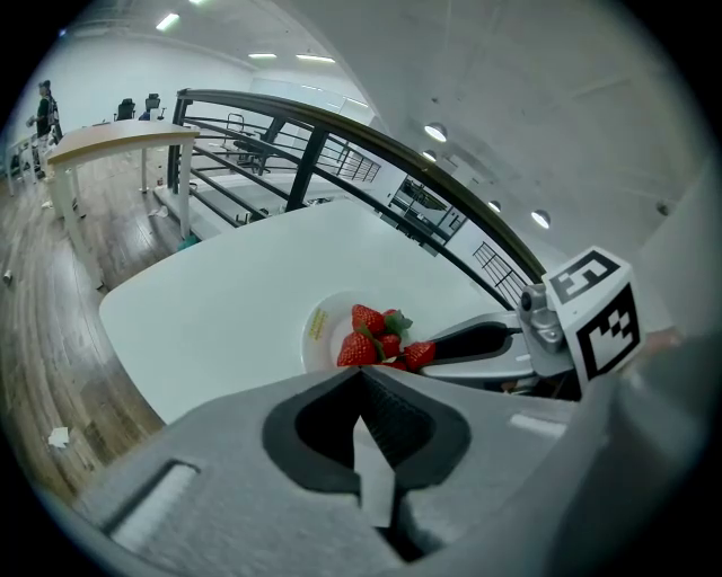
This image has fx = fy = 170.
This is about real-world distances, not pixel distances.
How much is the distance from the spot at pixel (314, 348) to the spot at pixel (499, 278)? They're about 669.6 cm apart.
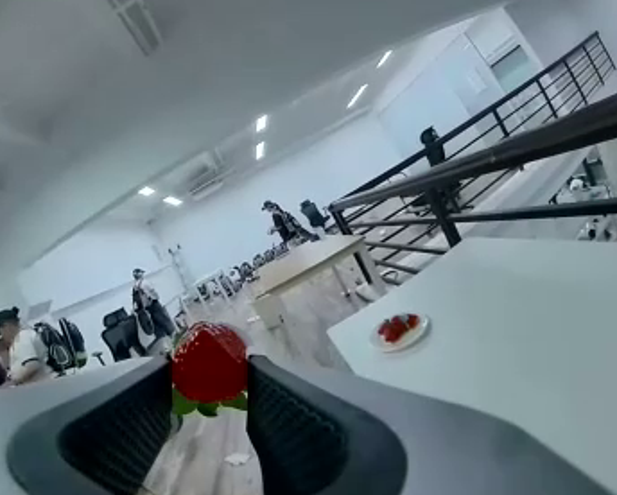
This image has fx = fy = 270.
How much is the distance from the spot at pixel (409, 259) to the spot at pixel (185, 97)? They're about 288.5 cm apart.
